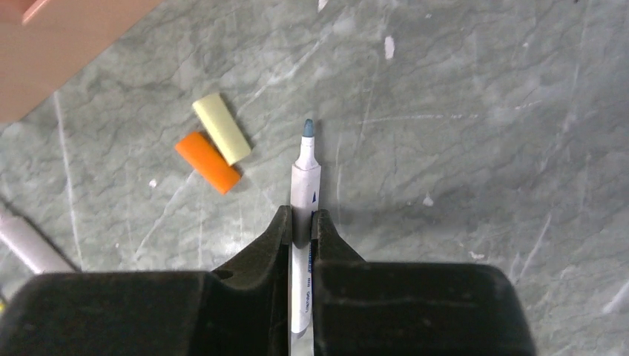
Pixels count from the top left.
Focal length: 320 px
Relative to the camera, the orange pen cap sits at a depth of 5.7 in.
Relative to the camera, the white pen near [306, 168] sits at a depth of 5.6 in.
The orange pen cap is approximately 0.5 in in width.
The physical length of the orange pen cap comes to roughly 1.2 in.
